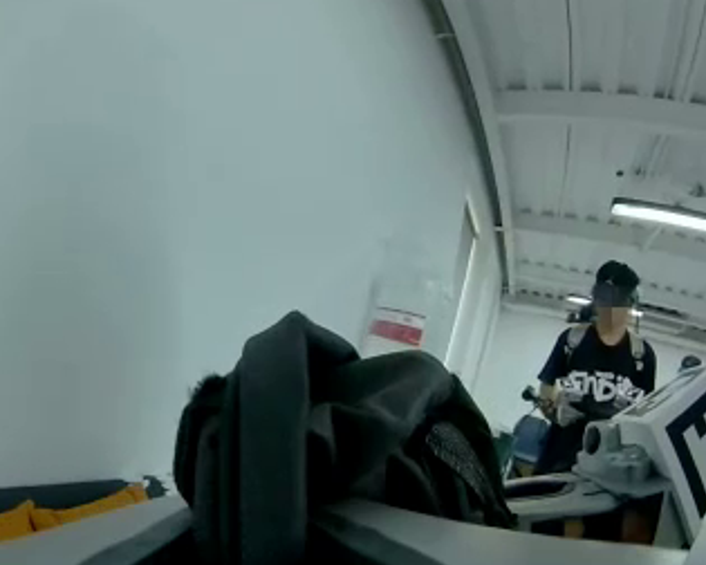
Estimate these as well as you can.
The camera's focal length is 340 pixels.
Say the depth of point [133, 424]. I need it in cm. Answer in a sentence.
Point [133, 424] sits 45.7 centimetres from the camera.

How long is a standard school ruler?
About 30 cm (12 inches)

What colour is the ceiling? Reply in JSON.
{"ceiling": "white"}

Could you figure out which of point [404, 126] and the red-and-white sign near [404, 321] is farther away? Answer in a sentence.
Checking point [404, 126] against the red-and-white sign near [404, 321], the farther from the camera turns out to be point [404, 126].

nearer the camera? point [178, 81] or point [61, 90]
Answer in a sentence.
When point [178, 81] and point [61, 90] are compared by distance to the camera, the closer is point [61, 90].

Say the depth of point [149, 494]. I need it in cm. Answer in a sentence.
From the viewpoint of this photo, point [149, 494] is 43.1 centimetres away.

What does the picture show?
A dark fabric item sits in front of a pale wall, while a person in a cap and a printed T-shirt stands in the background of a white-ceilinged room.

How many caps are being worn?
One

